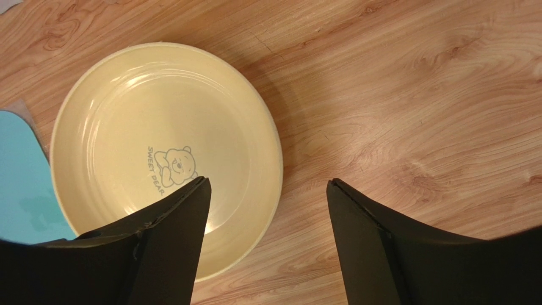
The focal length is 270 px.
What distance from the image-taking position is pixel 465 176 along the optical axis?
21.8 centimetres

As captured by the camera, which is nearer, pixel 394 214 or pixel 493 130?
pixel 394 214

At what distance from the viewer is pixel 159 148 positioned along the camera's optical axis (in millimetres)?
242

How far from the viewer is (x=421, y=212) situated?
0.229 meters

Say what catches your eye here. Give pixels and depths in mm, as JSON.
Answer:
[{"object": "yellow plate", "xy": [165, 152], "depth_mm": 242}]

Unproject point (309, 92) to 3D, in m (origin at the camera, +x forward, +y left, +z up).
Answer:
(0.225, -0.034, 0.048)

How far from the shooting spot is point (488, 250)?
0.042m

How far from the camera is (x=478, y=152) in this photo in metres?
0.213

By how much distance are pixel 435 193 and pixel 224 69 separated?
19.7 centimetres

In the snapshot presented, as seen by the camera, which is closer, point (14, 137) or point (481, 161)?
point (481, 161)

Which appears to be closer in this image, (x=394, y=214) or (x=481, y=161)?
(x=394, y=214)

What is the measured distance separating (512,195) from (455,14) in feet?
0.487

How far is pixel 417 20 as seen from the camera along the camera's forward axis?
0.203 m

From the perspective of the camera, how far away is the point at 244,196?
0.776 ft

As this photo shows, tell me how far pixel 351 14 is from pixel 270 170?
13.7 centimetres

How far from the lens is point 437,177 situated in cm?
22.1

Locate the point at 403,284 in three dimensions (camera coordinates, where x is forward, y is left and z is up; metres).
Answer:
(0.065, -0.033, -0.032)

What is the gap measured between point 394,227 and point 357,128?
0.156 metres
